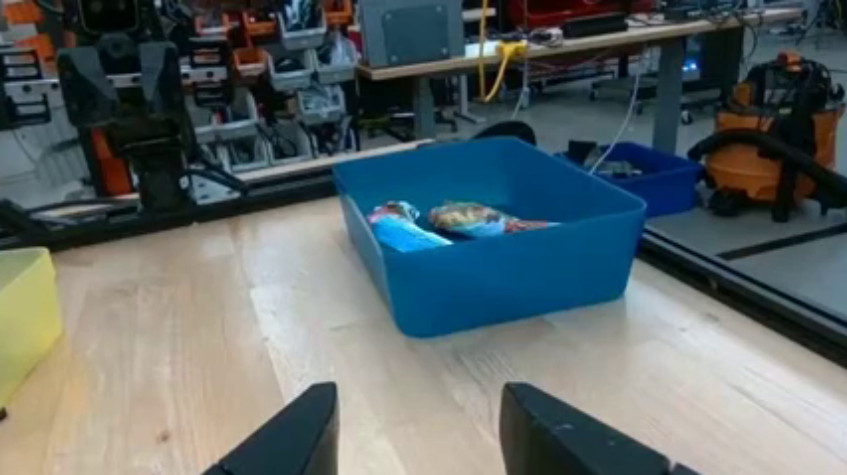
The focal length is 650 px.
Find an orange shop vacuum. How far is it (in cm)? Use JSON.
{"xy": [768, 152], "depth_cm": 232.8}
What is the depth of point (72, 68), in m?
0.489
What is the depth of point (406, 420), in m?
0.371
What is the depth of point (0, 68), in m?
0.508
